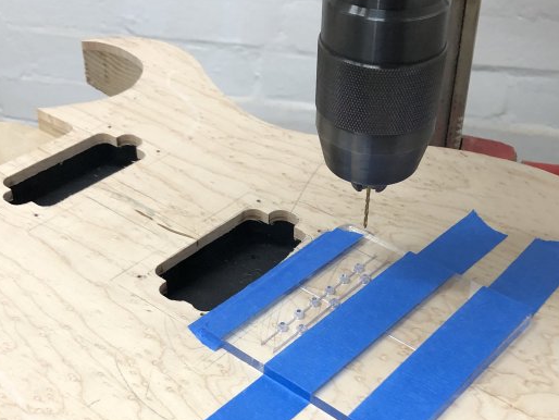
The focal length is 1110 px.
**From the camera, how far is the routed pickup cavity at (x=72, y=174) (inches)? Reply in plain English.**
The camera is separated from the routed pickup cavity at (x=72, y=174) by 22.2 in.

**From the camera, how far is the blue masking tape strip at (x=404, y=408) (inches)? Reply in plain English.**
The camera is separated from the blue masking tape strip at (x=404, y=408) by 16.7 in.

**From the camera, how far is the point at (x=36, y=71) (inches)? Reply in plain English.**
The camera is separated from the point at (x=36, y=71) by 31.6 in.

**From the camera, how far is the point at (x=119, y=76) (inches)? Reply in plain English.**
The camera is separated from the point at (x=119, y=76) by 25.1 in.

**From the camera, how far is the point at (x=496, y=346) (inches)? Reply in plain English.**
The camera is separated from the point at (x=496, y=346) by 17.6 in.

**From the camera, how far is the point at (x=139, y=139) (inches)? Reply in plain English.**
The camera is separated from the point at (x=139, y=139) by 22.3 in.

